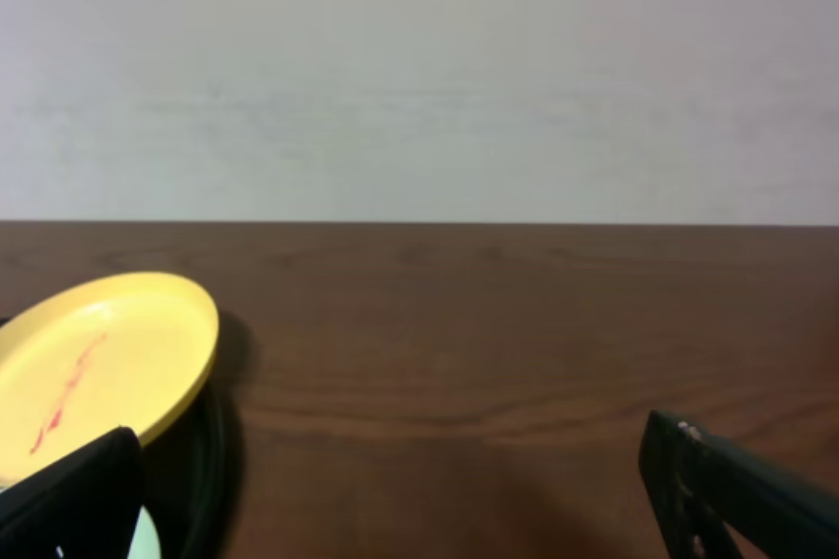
| range to the round tray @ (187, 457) from gripper tips | 251 millimeters |
| gripper approach offset of the yellow plate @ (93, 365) | 222 millimeters |
| TCP lateral offset to the yellow plate | left 202 millimeters |
